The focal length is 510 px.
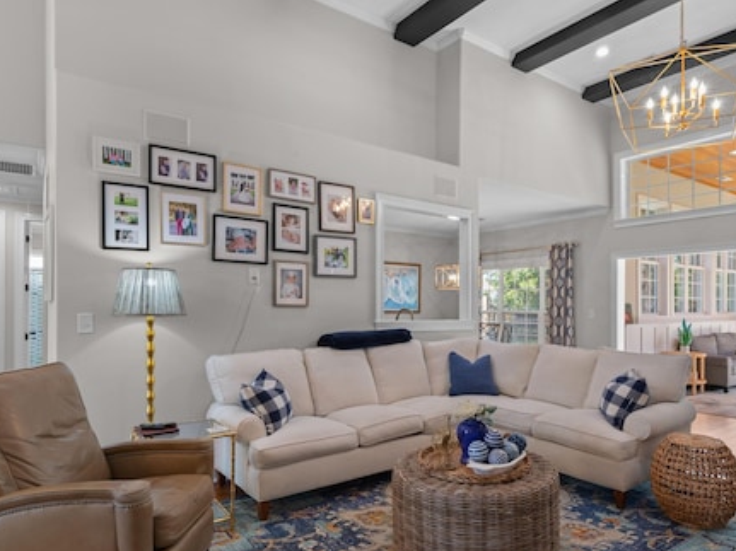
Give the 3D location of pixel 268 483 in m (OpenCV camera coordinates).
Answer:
(-0.57, 1.23, 2.93)

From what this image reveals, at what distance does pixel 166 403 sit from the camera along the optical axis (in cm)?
373

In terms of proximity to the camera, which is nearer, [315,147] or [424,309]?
[315,147]

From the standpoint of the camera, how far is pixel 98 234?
360cm

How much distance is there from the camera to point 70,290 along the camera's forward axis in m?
3.47

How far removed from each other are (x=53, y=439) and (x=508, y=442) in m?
2.08

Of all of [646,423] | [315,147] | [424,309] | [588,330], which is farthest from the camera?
[424,309]

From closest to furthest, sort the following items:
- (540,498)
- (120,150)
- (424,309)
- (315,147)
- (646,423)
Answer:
(540,498), (646,423), (120,150), (315,147), (424,309)

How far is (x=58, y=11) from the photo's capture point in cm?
383

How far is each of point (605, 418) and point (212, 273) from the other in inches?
121

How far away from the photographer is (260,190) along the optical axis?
4247mm

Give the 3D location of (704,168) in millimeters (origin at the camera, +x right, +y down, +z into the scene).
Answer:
(4255, -1351, 6215)

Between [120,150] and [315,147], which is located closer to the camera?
[120,150]

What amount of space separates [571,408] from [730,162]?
4.27m

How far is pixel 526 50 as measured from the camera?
5.84m

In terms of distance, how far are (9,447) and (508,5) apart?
208 inches

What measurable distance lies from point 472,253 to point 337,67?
235cm

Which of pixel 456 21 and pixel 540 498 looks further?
pixel 456 21

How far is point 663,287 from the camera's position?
8.20 meters

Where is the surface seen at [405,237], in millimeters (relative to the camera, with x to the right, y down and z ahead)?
(681, -639, 8884)

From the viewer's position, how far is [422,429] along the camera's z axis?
3649mm

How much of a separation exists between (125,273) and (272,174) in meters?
1.50

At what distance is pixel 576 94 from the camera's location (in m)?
6.67
